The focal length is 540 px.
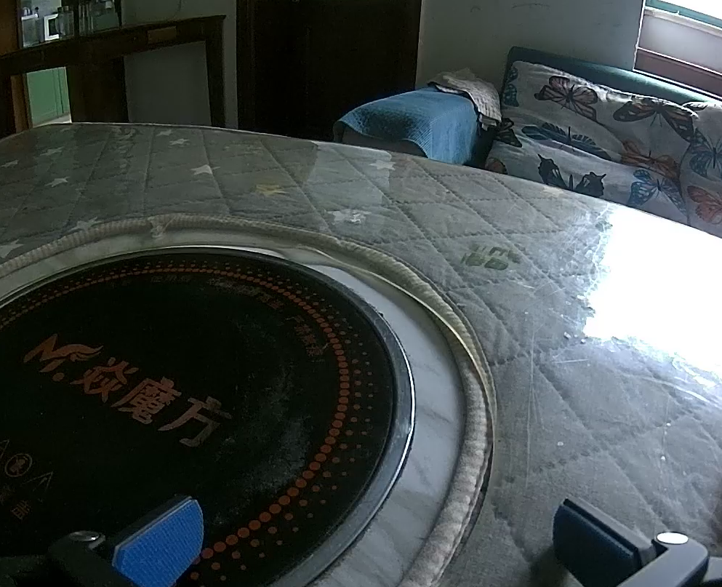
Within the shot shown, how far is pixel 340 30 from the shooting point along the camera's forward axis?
2.177 metres

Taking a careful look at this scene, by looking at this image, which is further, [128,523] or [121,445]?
[121,445]

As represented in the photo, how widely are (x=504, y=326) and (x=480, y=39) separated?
1799mm

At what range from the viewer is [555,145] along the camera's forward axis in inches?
56.56

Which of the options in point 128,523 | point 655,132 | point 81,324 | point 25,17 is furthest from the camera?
point 25,17

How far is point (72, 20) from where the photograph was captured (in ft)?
6.722

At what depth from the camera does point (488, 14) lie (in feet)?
5.547

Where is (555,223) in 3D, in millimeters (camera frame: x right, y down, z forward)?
(134, -51, 355)

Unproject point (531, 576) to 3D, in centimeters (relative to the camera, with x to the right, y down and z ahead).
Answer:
(4.8, 7.8, 13.0)

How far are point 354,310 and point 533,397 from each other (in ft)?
0.305

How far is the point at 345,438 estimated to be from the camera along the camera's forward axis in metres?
0.179

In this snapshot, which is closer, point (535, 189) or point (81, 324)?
point (81, 324)

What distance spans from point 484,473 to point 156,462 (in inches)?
4.33

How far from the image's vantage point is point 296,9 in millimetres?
2262

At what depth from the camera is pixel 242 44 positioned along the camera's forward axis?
2.229m

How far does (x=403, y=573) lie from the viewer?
0.133m

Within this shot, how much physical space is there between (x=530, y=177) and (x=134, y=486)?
55.68 inches

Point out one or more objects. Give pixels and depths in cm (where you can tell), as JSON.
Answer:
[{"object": "black round cooktop", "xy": [145, 411], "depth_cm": 18.8}, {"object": "glossy transparent sheet", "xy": [703, 322]}]
